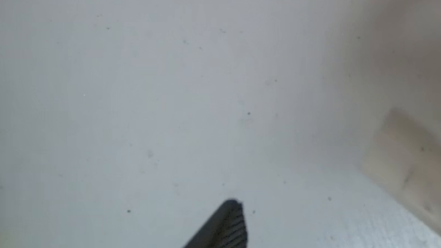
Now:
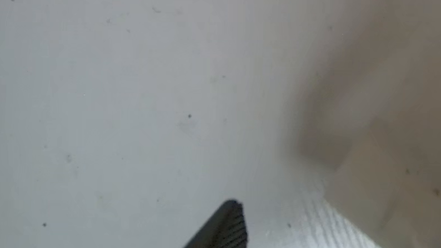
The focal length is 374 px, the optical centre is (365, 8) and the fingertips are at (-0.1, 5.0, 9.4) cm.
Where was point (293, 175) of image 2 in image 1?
[331, 157]
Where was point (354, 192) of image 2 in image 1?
[379, 165]
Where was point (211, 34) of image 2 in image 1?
[265, 47]
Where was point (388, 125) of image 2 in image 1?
[406, 111]
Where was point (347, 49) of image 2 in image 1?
[373, 53]
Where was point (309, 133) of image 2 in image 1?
[343, 122]
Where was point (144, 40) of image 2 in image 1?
[211, 55]
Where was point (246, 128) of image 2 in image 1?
[294, 121]
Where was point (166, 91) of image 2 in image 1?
[229, 95]
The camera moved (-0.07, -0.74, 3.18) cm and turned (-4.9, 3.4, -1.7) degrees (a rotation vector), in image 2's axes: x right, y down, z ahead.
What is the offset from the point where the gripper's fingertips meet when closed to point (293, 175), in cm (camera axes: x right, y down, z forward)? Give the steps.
In image 1: (331, 157)
Lens distortion: small
Corrected for the turn = (331, 157) rotated by (4.9, -3.4, 1.7) degrees = (306, 121)
Shift in y = 121 - 175 = -54 px
Pixels from centre = 121 - 8 = 113 px
Depth = (focal length * move down - pixels from centre * move ahead) / shift = (374 * (-0.74) - 113 * 3.18) / (-54) = (-276.76 - 359.34) / (-54) = -636.1 / (-54) = 11.8 cm
Right of the camera ~ -2.3 cm
Down from the camera ~ 5.0 cm
From the fingertips = (right, down, depth) - fingertips = (-2.3, 5.0, 11.8) - (-0.1, 5.0, 9.4) = (-2.2, 0.0, 2.4) cm
Between the fingers? no
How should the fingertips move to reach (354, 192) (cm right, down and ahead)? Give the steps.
In image 1: (379, 165)
Lens distortion: small
Corrected for the turn = (379, 165) rotated by (4.9, -3.4, 1.7) degrees = (353, 129)
Shift in y = 129 - 192 = -63 px
Pixels from centre = 129 - 8 = 121 px
Depth = (focal length * move down - pixels from centre * move ahead) / shift = (374 * (-0.74) - 121 * 3.18) / (-63) = (-276.76 - 384.78) / (-63) = -661.54 / (-63) = 10.5 cm
Right of the camera ~ -0.3 cm
Down from the camera ~ 4.9 cm
From the fingertips = (right, down, depth) - fingertips = (-0.3, 4.9, 10.5) - (-0.1, 5.0, 9.4) = (-0.2, -0.1, 1.1) cm
Between the fingers? maybe
